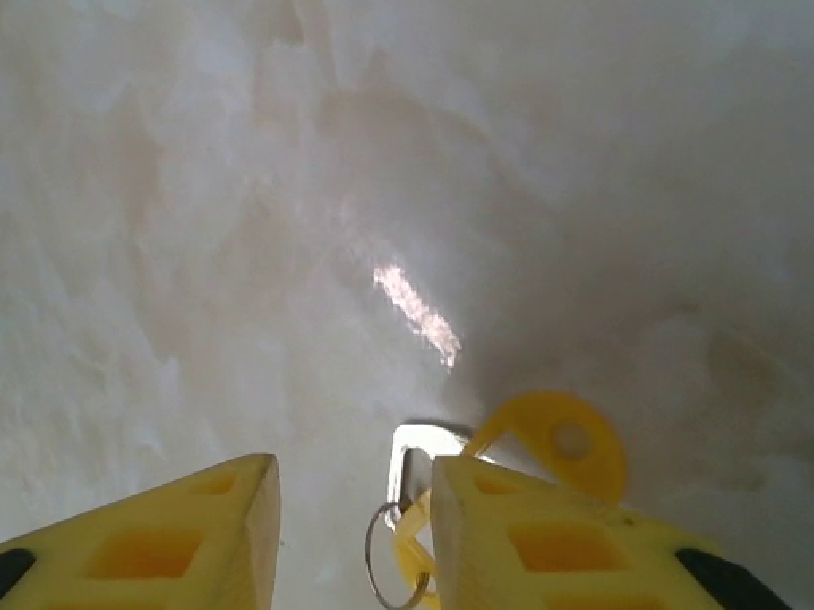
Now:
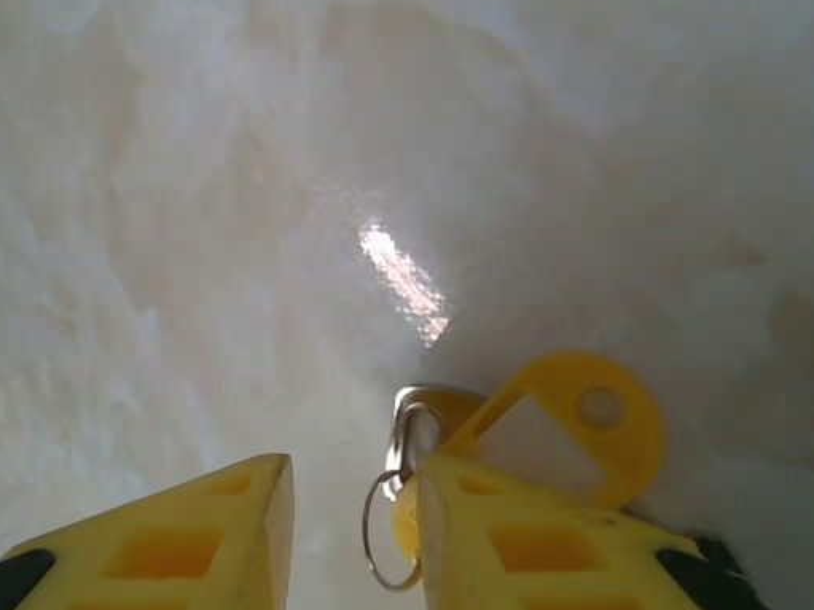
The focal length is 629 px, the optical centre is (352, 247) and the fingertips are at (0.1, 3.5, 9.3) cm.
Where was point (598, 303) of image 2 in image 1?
[564, 348]
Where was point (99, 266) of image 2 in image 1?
[125, 320]
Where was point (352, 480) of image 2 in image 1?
[356, 512]
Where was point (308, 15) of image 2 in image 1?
[306, 99]
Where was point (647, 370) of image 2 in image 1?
[609, 406]
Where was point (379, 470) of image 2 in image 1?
[380, 502]
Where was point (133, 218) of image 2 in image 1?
[155, 277]
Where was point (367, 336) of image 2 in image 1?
[366, 380]
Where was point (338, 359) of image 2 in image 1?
[342, 401]
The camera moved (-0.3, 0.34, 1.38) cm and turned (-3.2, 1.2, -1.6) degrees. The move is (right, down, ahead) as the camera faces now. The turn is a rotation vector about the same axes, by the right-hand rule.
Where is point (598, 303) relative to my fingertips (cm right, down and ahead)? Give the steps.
Same point in image 1: (564, 348)
Lens distortion: small
Corrected for the turn = (564, 348) rotated by (3.2, -1.2, 1.6) degrees = (546, 317)
Shift in x = 546 - 598 = -52 px
Pixels from centre = 546 - 352 = 194 px
Depth = (focal length * move right - pixels from centre * move ahead) / shift = (629 * (-0.3) - 194 * 1.38) / (-52) = (-188.7 - 267.72) / (-52) = -456.42 / (-52) = 8.8 cm
Right of the camera = (x - centre x) * depth / focal length = (598 - 352) * 8.8 / 629 = 3.4 cm
Down from the camera = (y - centre y) * depth / focal length = (303 - 247) * 8.8 / 629 = 0.8 cm
Offset = (right, down, depth) - fingertips = (3.4, 0.8, 8.8) - (0.1, 3.5, 9.3) = (3.3, -2.7, -0.5) cm
Would closing now pinch that exact spot? no
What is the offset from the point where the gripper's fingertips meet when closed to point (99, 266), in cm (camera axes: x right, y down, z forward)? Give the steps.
Same point in image 1: (125, 320)
Lens distortion: small
Corrected for the turn = (125, 320) rotated by (3.2, -1.2, 1.6) degrees = (110, 278)
Shift in y = 278 - 266 = 12 px
Pixels from centre = 278 - 247 = 31 px
Depth = (focal length * move down - pixels from centre * move ahead) / shift = (629 * 0.34 - 31 * 1.38) / 12 = (213.86 - 42.78) / 12 = 171.08 / 12 = 14.3 cm
Right of the camera = (x - centre x) * depth / focal length = (99 - 352) * 14.3 / 629 = -5.8 cm
Down from the camera = (y - centre y) * depth / focal length = (266 - 247) * 14.3 / 629 = 0.4 cm
Offset = (right, down, depth) - fingertips = (-5.8, 0.4, 14.3) - (0.1, 3.5, 9.3) = (-5.9, -3.1, 5.0) cm
Would closing now pinch that exact spot? no
